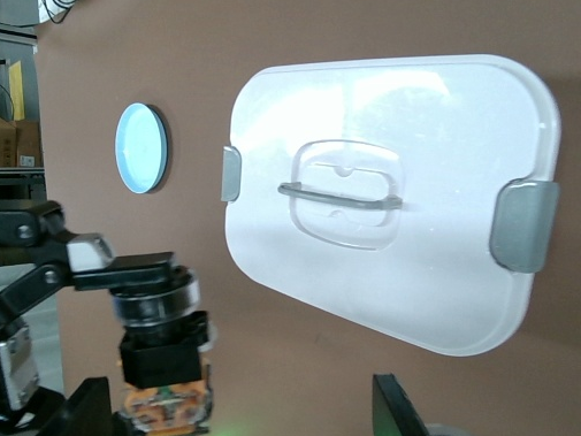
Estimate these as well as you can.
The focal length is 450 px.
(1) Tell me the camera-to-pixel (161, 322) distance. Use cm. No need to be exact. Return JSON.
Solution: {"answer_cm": 14}
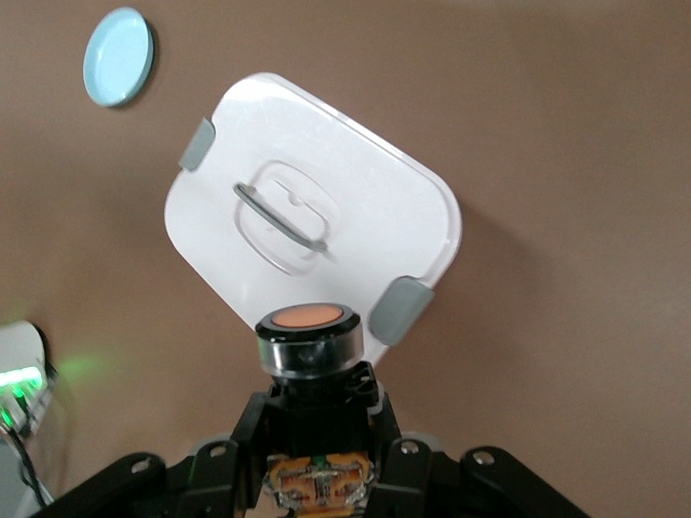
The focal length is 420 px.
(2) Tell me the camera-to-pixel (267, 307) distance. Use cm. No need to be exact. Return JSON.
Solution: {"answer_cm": 44}
